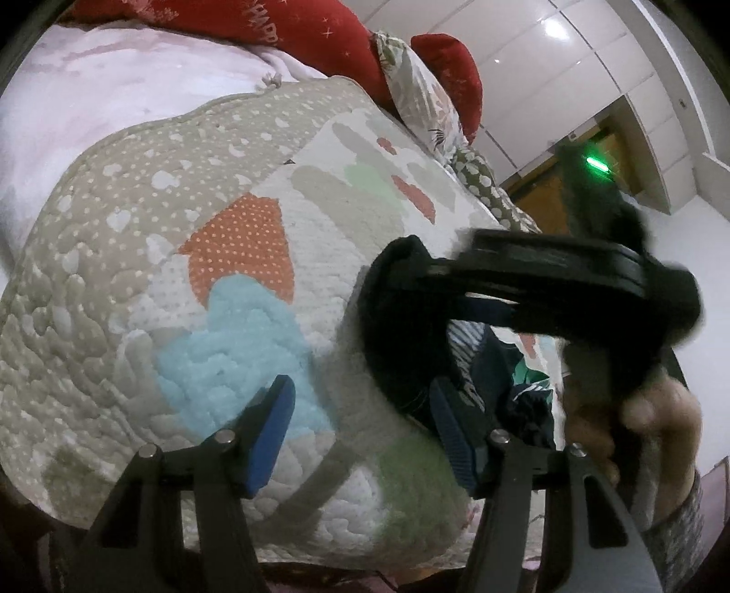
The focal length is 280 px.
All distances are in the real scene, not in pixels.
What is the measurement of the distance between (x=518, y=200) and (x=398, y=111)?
2.420m

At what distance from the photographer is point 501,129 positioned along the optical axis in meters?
1.632

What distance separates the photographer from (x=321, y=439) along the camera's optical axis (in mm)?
132

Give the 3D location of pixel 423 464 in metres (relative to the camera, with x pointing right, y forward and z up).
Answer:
(0.042, 0.167, -0.108)

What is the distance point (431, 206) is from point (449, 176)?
318 millimetres

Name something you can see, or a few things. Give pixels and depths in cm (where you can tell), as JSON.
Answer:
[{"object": "pale pink sheet", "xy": [114, 91]}, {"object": "red pillow", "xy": [283, 23]}, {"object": "wooden door", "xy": [542, 195], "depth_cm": 228.2}, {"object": "leaf-print pillow", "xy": [420, 95], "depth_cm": 54.9}]

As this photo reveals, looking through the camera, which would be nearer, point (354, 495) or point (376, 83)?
point (354, 495)

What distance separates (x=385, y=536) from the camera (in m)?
0.135

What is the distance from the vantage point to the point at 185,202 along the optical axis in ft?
0.403

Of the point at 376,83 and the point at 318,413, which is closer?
the point at 318,413

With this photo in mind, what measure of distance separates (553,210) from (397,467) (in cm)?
319.1

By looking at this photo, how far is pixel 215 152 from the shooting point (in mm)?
166

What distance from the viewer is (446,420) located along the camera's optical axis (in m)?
0.098

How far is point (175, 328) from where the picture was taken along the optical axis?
10.2 cm

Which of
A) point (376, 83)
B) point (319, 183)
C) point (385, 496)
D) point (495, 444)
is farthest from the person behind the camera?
point (376, 83)

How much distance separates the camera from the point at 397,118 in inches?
25.34

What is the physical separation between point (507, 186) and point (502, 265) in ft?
10.019

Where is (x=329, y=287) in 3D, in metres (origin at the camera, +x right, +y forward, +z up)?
(-0.022, 0.185, 0.013)
